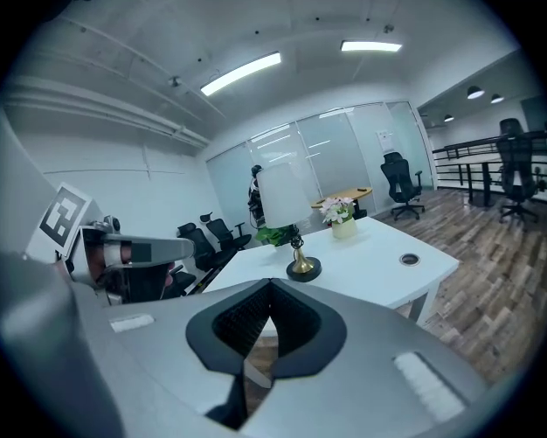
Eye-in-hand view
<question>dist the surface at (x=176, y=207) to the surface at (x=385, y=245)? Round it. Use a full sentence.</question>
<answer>The 3D distance between the surface at (x=176, y=207) and the surface at (x=385, y=245) comes to 2.6m.</answer>
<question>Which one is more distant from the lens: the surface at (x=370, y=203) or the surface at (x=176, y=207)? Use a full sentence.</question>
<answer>Of the two, the surface at (x=370, y=203) and the surface at (x=176, y=207), the farther is the surface at (x=370, y=203).</answer>
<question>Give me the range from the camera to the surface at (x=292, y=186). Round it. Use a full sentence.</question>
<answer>The range from the camera to the surface at (x=292, y=186) is 0.4m.</answer>
